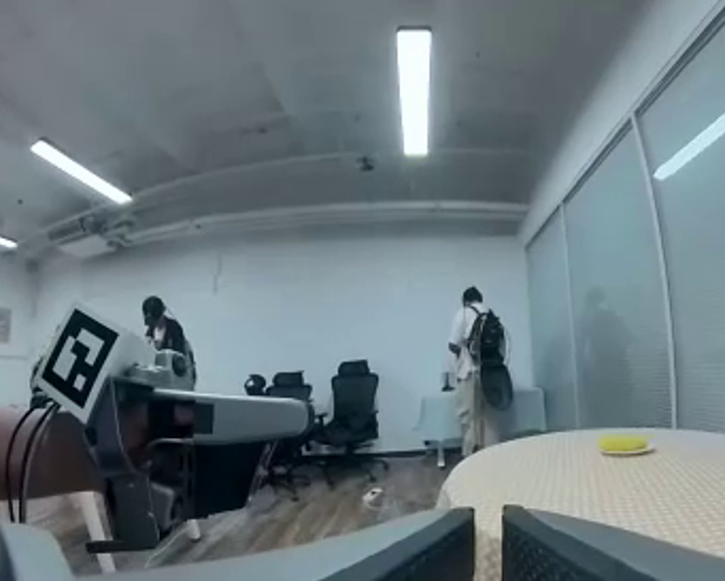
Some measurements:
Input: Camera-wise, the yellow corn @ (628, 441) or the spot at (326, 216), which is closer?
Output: The yellow corn @ (628, 441) is closer.
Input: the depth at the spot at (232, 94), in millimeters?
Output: Around 3363 mm.
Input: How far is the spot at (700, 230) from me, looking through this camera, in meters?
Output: 0.845 m or so.
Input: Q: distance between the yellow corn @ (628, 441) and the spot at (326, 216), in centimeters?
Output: Around 350.6 cm.
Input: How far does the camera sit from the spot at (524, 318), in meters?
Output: Depth: 3.304 m.
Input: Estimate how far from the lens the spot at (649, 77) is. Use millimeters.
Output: About 1120 mm.
